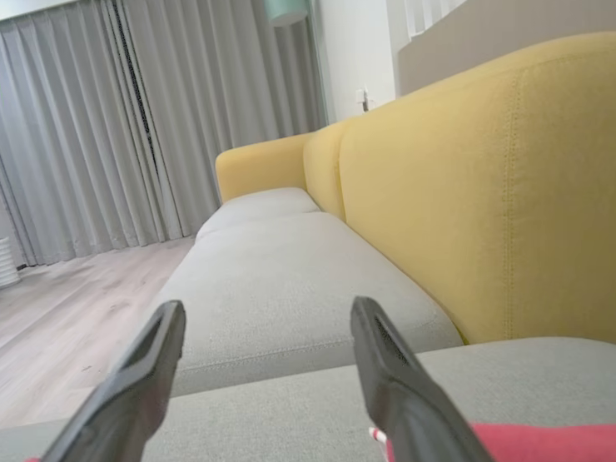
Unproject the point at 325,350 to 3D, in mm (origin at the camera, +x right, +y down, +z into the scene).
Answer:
(25, 170, 571)

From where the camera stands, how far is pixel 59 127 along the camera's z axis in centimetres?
341.1

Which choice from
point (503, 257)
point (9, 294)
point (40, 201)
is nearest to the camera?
point (503, 257)

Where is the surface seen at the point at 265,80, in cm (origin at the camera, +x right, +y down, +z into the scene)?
(-36.7, -124.6, 355.9)

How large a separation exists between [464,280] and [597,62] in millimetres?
306

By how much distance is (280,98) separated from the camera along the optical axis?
359.8cm

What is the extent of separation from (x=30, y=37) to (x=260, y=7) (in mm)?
1901

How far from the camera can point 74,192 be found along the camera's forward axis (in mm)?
3518

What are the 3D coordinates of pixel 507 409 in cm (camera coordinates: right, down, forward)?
(16.2, 14.5, 33.4)

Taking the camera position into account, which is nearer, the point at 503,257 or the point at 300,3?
the point at 503,257

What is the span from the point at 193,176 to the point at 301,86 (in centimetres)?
119.2

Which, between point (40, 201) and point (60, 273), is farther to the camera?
point (40, 201)

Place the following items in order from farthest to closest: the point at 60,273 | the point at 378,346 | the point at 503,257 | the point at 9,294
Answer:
1. the point at 60,273
2. the point at 9,294
3. the point at 503,257
4. the point at 378,346

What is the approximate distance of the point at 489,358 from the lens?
1.399ft

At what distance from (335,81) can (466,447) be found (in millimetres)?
3069

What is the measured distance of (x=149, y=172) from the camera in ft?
11.715

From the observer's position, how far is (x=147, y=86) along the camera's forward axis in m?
3.458

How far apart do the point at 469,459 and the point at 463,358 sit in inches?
16.23

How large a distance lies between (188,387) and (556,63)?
621mm

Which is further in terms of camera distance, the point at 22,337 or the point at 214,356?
the point at 22,337

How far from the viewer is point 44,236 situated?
353.6 cm

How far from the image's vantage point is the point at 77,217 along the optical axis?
11.646ft

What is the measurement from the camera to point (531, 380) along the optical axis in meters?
0.376
